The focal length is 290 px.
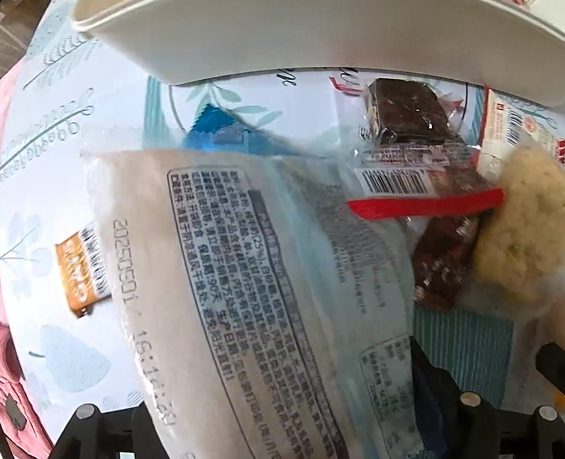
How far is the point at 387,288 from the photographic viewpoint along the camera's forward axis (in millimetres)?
93

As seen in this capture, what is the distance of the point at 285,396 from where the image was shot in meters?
0.06

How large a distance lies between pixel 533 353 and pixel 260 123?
0.26 metres

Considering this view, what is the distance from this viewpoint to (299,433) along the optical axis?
0.06m

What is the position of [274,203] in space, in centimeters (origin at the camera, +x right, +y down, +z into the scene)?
(-0.2, -0.8, 8.7)

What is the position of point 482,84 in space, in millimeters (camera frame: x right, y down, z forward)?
(133, -108, 148)

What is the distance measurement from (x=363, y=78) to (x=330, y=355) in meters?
0.17

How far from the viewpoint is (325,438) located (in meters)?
0.06

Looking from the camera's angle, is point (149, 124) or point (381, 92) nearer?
point (381, 92)

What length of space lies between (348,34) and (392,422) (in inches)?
6.62

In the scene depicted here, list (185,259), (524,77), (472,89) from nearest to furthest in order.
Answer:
(185,259)
(524,77)
(472,89)

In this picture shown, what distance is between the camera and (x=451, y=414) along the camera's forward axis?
0.199 ft

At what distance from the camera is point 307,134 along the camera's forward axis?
167 millimetres

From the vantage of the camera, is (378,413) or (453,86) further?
(453,86)

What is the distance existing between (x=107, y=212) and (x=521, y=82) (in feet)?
0.77

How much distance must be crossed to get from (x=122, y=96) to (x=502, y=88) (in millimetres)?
275

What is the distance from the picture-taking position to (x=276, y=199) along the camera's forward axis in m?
0.09

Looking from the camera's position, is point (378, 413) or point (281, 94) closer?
point (378, 413)

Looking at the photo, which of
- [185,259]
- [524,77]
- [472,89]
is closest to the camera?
[185,259]

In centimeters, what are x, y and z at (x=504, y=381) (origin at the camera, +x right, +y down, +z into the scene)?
(16.8, 11.1, 14.9)

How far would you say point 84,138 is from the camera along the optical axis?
0.18 metres

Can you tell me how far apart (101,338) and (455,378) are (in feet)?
0.84

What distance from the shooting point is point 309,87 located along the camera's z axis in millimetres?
168
